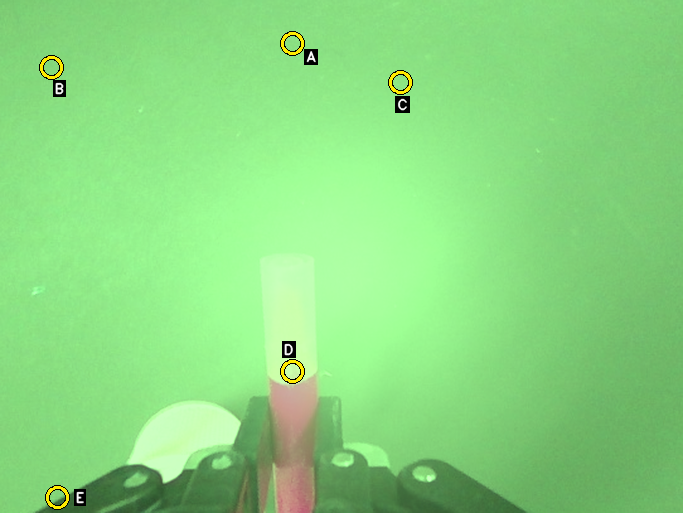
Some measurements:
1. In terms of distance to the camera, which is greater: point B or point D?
point B
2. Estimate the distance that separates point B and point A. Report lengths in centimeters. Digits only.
16.1
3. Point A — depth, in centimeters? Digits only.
34.5
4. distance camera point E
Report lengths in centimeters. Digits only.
31.5
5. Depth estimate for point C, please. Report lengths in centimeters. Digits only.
36.2
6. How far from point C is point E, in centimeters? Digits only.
37.3
